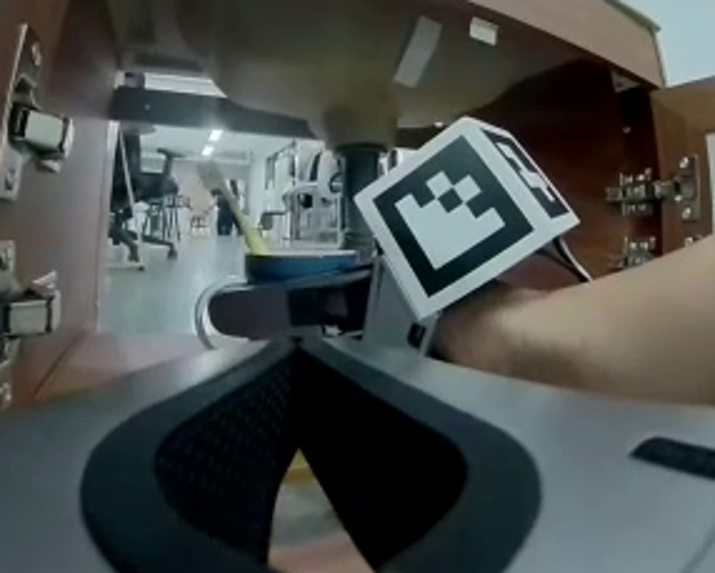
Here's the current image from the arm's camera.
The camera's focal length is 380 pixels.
1. depth of the point at <551, 31>
(in centimetres)
22.8
2. Range to the point at <143, 18>, in centimetres?
27.7
3. How far is the point at <433, 38> from me, looking through this camera, in centimetres?
27.0
4. Find the difference in distance from the camera, the point at <143, 106> versus the point at <301, 26>. (in centimetres)
15.7
